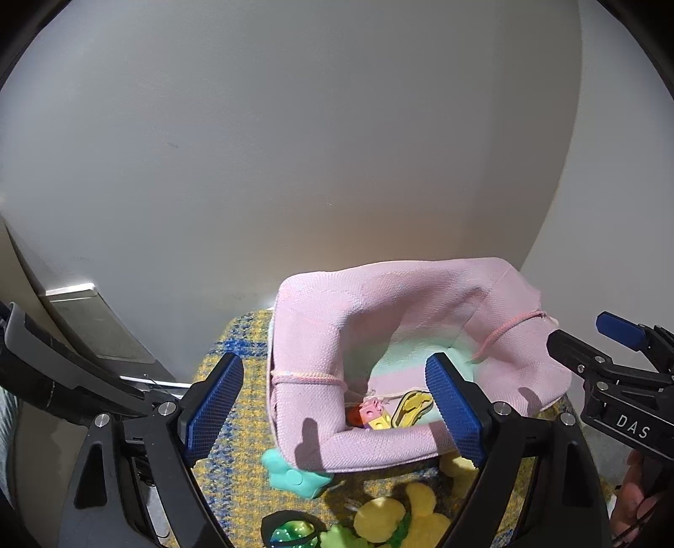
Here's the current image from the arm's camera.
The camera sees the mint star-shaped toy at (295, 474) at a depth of 21.7 cm.
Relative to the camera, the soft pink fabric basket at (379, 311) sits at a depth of 27.1 cm.
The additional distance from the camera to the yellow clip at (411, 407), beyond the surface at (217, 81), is 10.4 cm.
